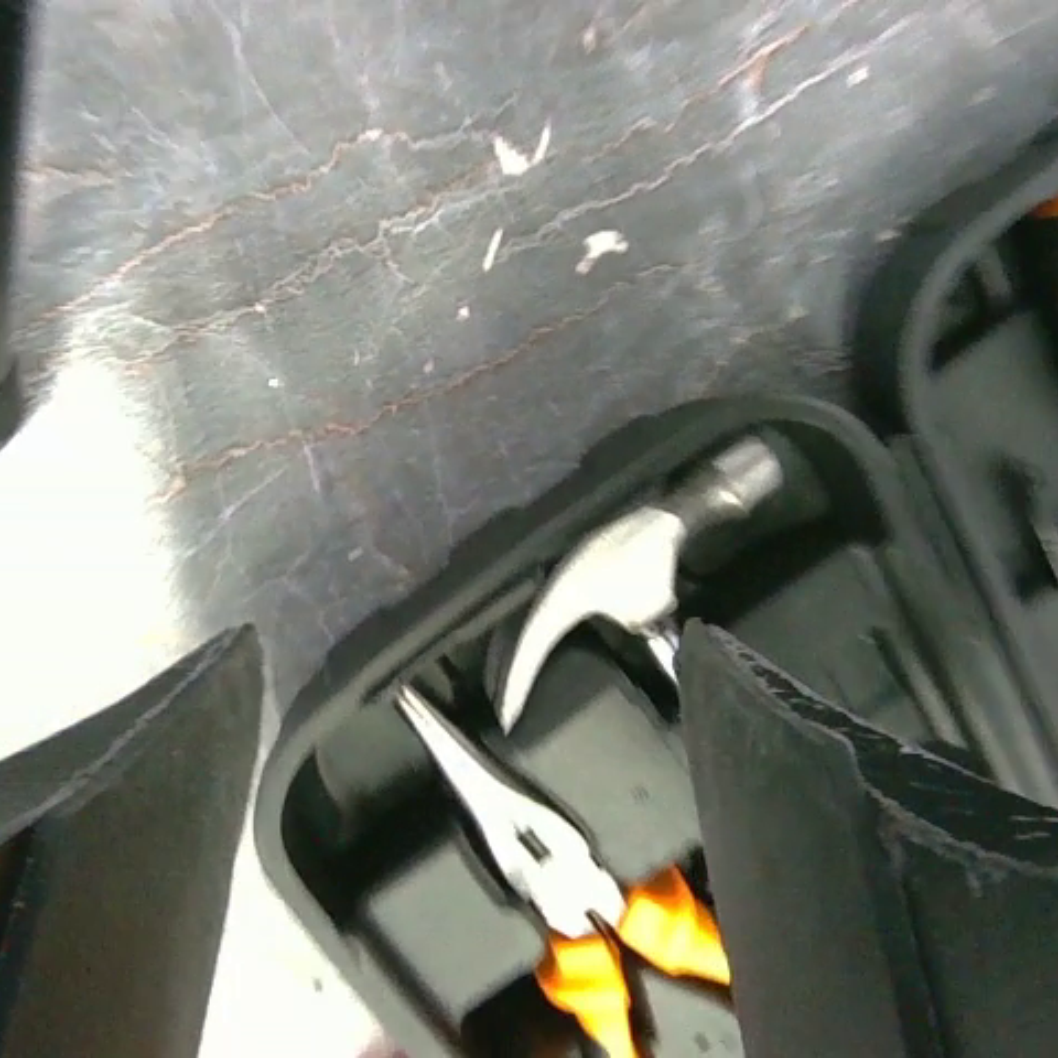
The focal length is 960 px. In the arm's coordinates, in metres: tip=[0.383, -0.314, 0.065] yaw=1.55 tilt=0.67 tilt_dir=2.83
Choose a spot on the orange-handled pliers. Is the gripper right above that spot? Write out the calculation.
Orange-handled pliers: at (653, 920)
Going straight down, the gripper lands at: (444, 606)
Offset right in the picture ≈ 0.048 m
Offset up in the picture ≈ -0.079 m
Picture right, in the arm's axes = (cos(yaw), sin(yaw)) = (cos(1.55), sin(1.55)) = (0.021, 1.000)
Picture up, in the arm's axes = (-sin(yaw), cos(yaw)) = (-1.000, 0.021)
Move = offset right × picture right + offset up × picture up = 0.048 × (0.021, 1.000) + (-0.079) × (-1.000, 0.021) = (0.080, 0.046) m
New position = tip + move = (0.383, -0.314) + (0.080, 0.046) = (0.463, -0.268) m
Distance to move = √(0.080² + 0.046²) = 0.092 m
Lined up (within 0.02 m)? 0.092 ≥ 0.02, so no
